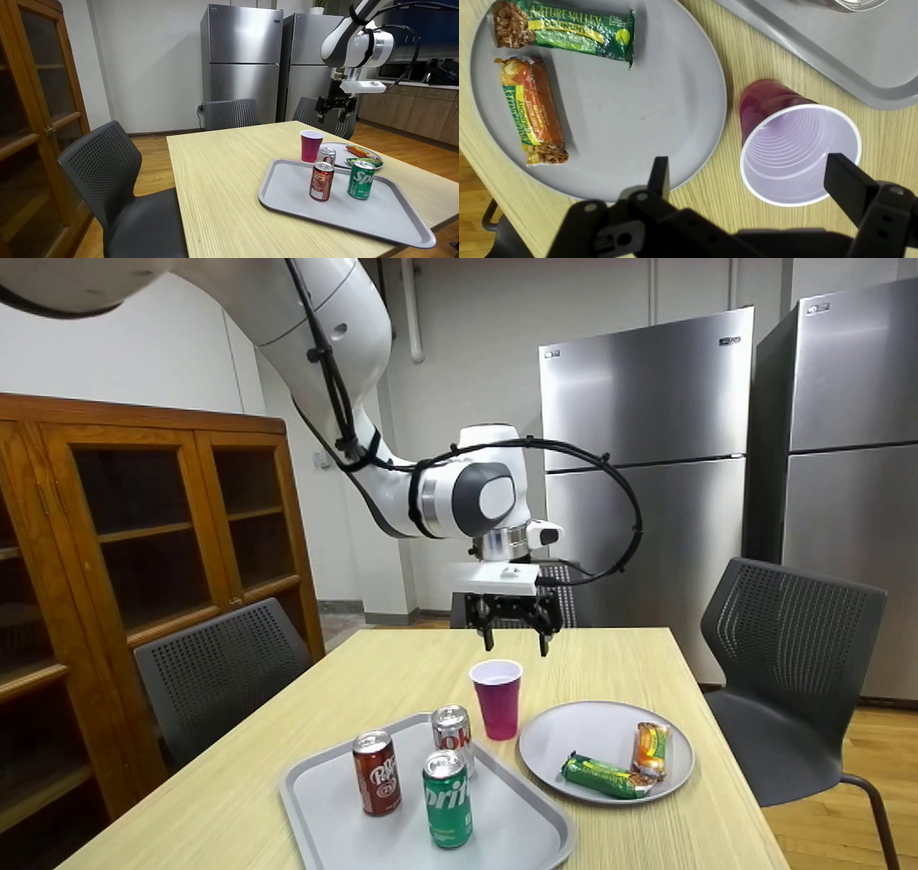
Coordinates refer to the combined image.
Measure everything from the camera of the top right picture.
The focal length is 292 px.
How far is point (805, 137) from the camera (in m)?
0.28
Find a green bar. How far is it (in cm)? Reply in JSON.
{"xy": [570, 29], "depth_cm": 26.0}
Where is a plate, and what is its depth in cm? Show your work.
Location: (642, 113)
Endpoints: (474, 98), (726, 98)
Size in the image = 726 - 474 = 252 px
True size: about 26.5 cm
Depth = focal length * true size / size in the image = 292 * 26.5 / 252 = 30.7 cm
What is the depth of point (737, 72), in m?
0.31
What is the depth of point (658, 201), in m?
0.11
